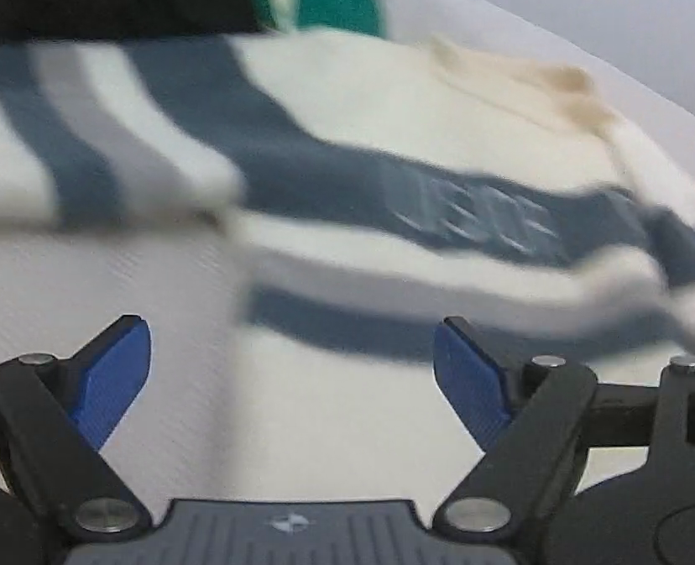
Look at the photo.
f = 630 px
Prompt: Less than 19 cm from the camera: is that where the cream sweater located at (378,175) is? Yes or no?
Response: no

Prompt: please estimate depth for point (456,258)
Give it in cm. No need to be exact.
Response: Approximately 41 cm.

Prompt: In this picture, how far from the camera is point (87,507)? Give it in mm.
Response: I'd say 64 mm.

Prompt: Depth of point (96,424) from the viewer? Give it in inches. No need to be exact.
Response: It's about 4 in away.

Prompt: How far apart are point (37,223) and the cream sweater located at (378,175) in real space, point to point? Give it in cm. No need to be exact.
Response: They're about 23 cm apart.

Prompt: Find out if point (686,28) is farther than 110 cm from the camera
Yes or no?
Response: yes

